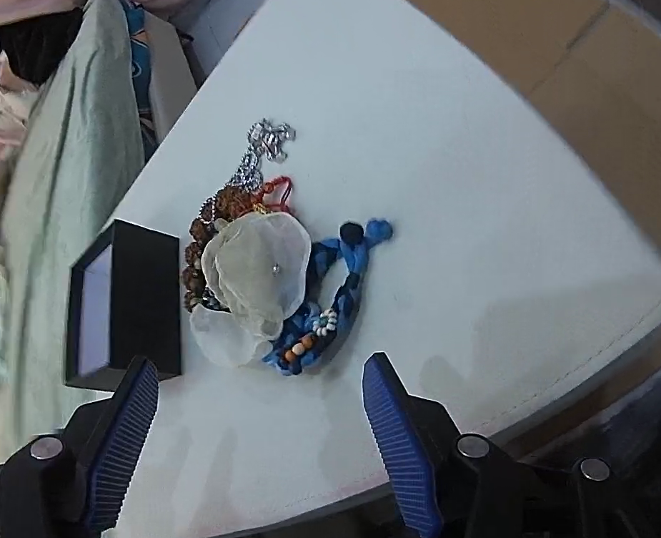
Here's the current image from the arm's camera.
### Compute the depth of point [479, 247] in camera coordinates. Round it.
Looks like 0.18 metres.

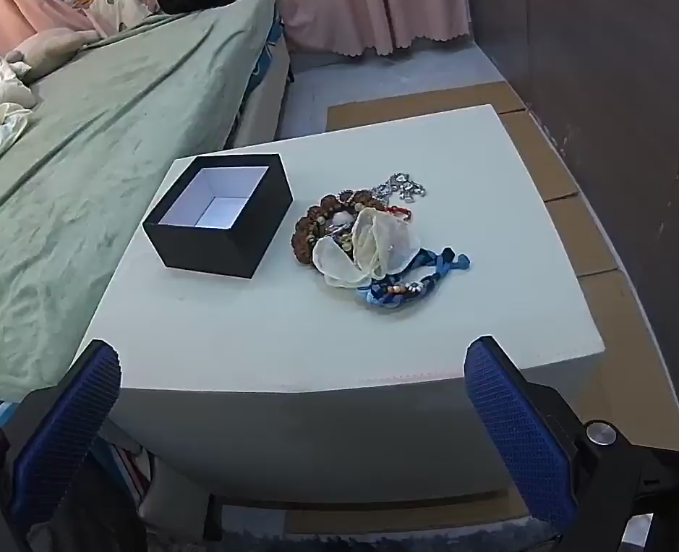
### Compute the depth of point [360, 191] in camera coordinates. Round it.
Looks like 0.43 metres.

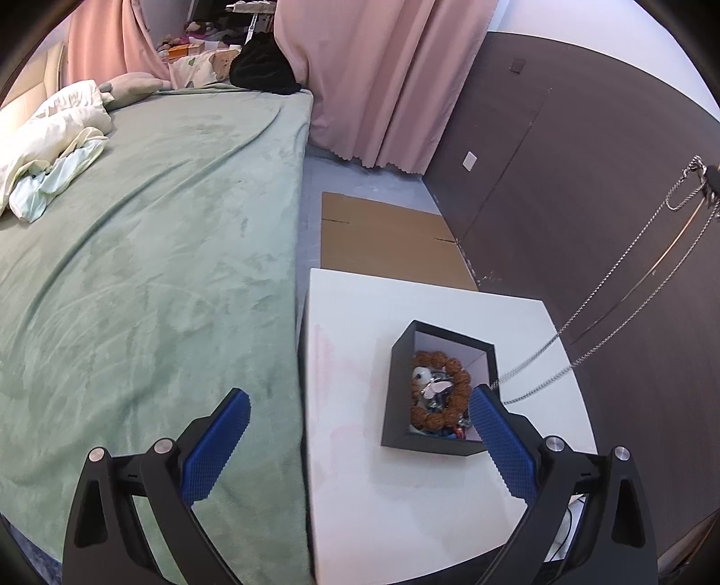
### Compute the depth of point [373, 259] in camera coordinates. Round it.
Looks like 1.09 metres.

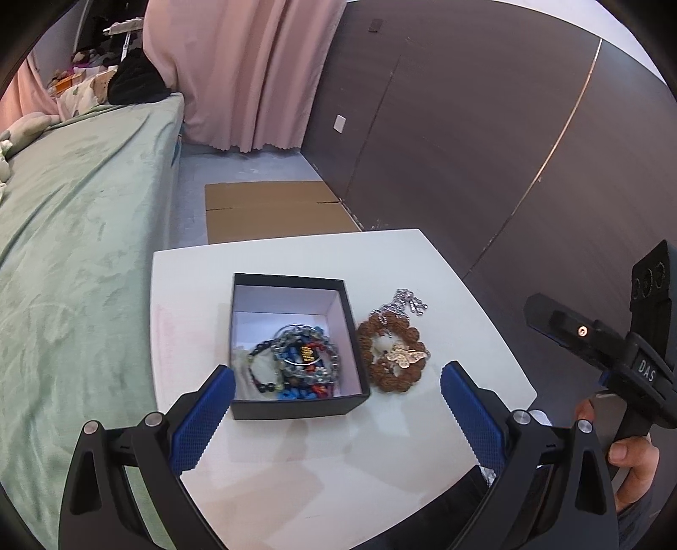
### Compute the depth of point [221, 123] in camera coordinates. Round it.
Looks like 1.20 metres.

